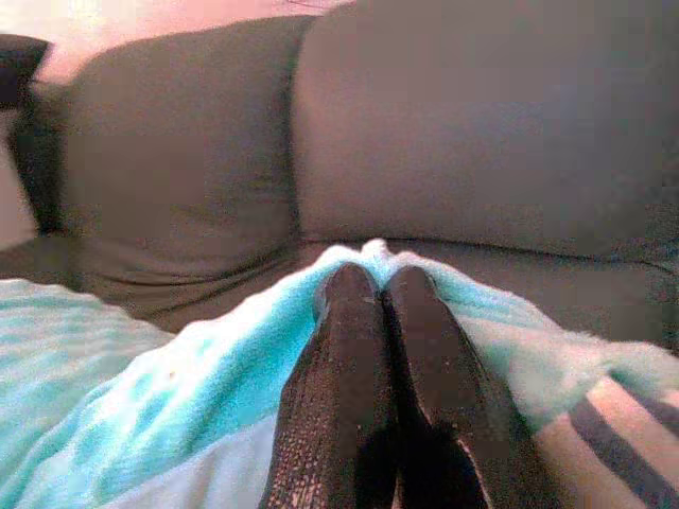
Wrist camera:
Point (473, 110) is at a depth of 50.4 cm.
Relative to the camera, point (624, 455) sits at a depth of 6.0 cm.
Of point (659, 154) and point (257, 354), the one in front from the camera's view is point (257, 354).
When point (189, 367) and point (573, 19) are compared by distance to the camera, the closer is point (189, 367).
